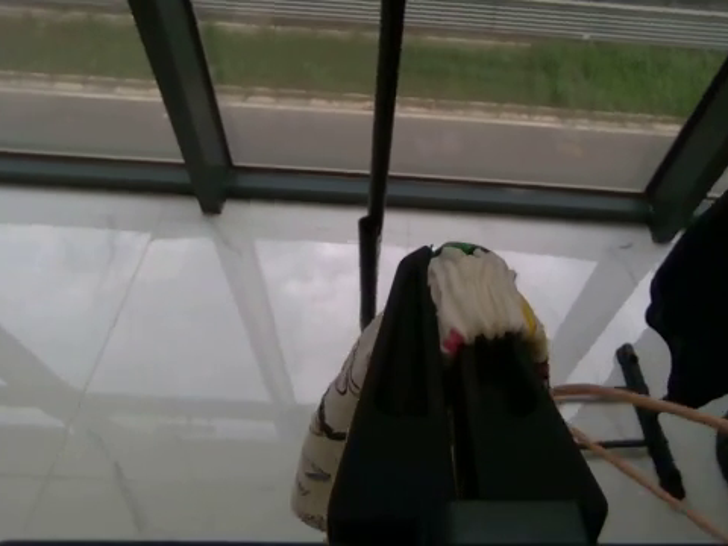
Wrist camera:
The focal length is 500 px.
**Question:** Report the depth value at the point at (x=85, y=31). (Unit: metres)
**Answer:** 1.101 m.

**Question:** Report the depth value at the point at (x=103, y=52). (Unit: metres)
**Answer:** 1.138 m.

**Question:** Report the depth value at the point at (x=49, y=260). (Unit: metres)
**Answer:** 1.176 m.

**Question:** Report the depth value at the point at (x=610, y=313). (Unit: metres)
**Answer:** 1.128 m.

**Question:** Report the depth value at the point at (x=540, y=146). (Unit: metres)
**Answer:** 1.250 m.

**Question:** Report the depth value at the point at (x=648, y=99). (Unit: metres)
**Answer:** 1.123 m.

